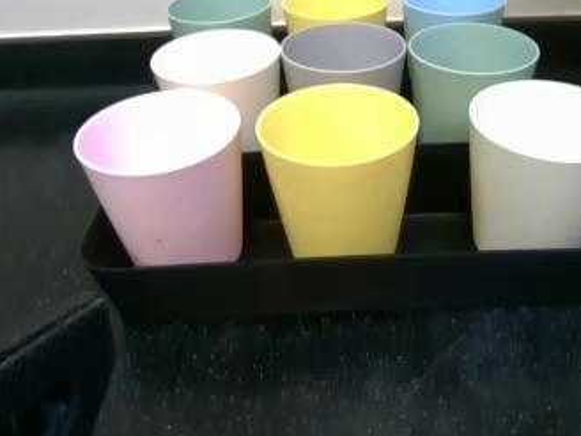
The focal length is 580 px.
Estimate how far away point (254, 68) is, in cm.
35.6
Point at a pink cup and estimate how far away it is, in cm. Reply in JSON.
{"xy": [160, 140], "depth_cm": 28.9}
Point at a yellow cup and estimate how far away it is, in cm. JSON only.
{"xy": [337, 128], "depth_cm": 30.0}
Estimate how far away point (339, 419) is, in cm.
24.2
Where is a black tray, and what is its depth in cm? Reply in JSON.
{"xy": [434, 275], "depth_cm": 27.2}
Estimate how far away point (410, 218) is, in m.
0.349
